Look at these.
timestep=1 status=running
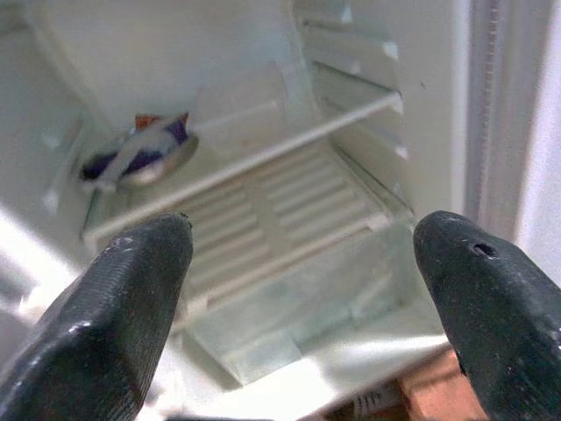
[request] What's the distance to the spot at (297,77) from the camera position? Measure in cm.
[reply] Approx. 62.0 centimeters
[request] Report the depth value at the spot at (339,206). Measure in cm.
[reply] Approx. 54.5 centimeters
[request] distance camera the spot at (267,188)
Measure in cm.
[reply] Approx. 63.4 centimeters
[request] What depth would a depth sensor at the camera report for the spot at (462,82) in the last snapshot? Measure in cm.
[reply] Approx. 30.7 centimeters
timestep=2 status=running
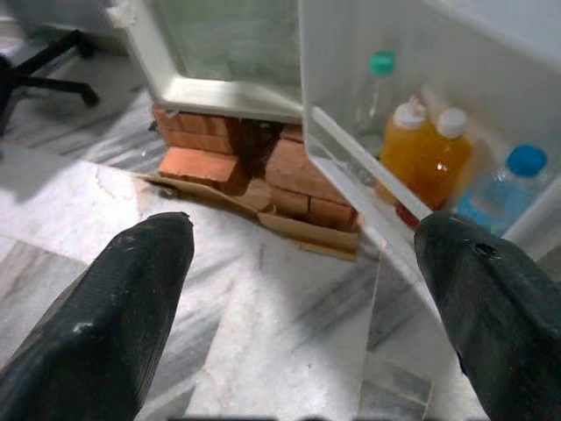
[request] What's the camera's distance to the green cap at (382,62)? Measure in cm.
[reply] Approx. 43.3 centimeters
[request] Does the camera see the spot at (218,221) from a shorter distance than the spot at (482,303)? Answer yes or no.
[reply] No
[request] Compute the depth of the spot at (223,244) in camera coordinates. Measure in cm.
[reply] Approx. 91.2 centimeters
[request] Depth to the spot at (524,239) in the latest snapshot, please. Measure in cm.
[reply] Approx. 35.9 centimeters
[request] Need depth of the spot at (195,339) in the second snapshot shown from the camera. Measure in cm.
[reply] Approx. 79.0 centimeters
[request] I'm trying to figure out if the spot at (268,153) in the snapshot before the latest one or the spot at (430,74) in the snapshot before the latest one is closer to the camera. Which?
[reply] The spot at (430,74) in the snapshot before the latest one
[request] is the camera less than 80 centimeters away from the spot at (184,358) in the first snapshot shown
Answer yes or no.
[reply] Yes
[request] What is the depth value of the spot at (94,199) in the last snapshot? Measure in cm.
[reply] Approx. 102.8 centimeters
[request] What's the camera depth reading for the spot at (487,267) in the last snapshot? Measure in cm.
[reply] Approx. 6.7 centimeters
